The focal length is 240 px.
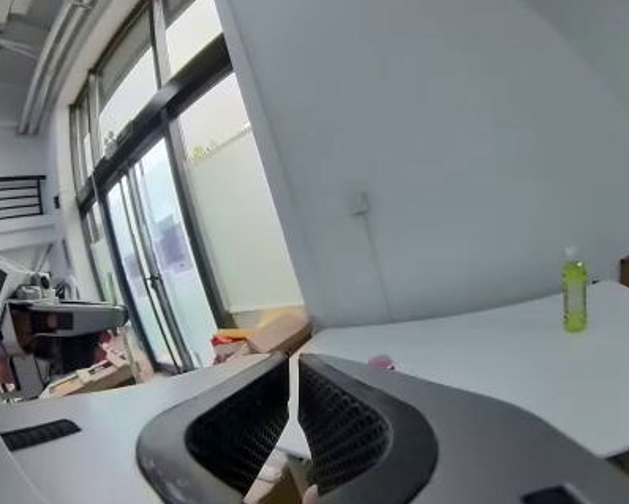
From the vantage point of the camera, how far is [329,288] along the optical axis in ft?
3.410

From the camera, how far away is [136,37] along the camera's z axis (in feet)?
5.518

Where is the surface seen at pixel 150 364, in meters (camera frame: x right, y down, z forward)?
(-1.847, 1.330, 2.282)

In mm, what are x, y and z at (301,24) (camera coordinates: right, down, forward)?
(-43, -1051, 836)

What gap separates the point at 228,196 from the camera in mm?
1488

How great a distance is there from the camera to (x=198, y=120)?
1.519m

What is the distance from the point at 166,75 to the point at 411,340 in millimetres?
2501

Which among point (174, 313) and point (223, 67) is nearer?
point (223, 67)

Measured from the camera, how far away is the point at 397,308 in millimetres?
946

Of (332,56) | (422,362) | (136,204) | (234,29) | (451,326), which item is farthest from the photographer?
(136,204)

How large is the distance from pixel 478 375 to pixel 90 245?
408.8 cm

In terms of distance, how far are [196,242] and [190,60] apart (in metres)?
1.377

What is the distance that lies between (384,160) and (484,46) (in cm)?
61.0

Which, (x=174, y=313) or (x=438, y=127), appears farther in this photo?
(x=174, y=313)

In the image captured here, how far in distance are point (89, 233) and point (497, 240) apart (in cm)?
423.1

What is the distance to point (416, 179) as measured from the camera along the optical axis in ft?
2.721

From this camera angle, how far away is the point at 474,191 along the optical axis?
0.760m

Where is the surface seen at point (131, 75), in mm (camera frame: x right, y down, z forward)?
(-1934, -1882, 1745)

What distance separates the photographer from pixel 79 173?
239.5cm

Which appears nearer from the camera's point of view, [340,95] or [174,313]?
[340,95]

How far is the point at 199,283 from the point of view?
1.719 metres

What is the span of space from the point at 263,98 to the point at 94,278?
134.73 inches

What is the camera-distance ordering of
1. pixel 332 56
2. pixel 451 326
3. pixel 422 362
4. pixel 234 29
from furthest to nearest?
1. pixel 234 29
2. pixel 332 56
3. pixel 451 326
4. pixel 422 362
